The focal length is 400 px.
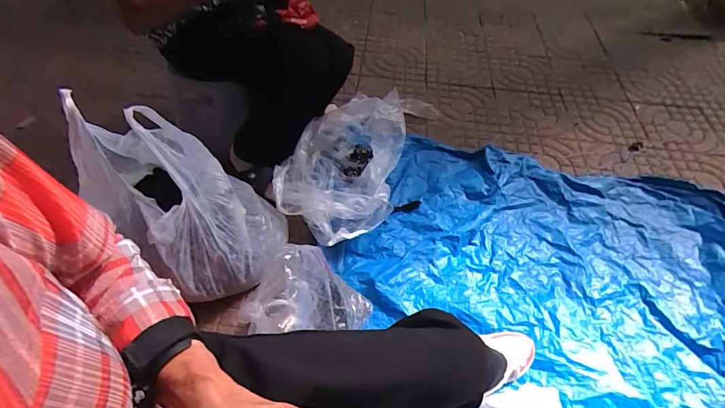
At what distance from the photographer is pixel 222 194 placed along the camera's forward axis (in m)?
0.784

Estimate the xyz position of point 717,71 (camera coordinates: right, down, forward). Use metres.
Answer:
(1.484, -0.552, 1.652)

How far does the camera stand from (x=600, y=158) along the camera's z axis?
1274 millimetres

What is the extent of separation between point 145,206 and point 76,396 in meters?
0.595

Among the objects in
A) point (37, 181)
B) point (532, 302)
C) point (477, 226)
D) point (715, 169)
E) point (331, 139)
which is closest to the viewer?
point (37, 181)

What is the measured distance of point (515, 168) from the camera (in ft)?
3.820

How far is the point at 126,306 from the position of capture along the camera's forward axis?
306mm

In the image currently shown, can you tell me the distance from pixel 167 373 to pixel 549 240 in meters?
1.004

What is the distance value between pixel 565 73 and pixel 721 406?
119.8cm

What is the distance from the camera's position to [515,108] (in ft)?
4.744

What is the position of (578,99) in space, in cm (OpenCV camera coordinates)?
(81.7, -39.5, 149.5)

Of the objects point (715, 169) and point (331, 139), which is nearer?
point (331, 139)

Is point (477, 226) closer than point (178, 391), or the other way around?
point (178, 391)

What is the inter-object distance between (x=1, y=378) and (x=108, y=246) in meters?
0.172

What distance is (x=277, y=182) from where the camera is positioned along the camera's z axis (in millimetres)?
950

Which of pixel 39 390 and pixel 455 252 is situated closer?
pixel 39 390

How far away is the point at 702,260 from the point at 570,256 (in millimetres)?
347

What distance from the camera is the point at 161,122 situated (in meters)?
0.731

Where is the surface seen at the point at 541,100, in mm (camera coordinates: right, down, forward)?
(673, -388, 1491)

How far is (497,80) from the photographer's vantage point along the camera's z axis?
1508 millimetres

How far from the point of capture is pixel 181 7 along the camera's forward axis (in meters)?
0.782

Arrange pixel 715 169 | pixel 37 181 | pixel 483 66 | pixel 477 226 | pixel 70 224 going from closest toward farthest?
1. pixel 37 181
2. pixel 70 224
3. pixel 477 226
4. pixel 715 169
5. pixel 483 66

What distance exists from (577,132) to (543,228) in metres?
0.469
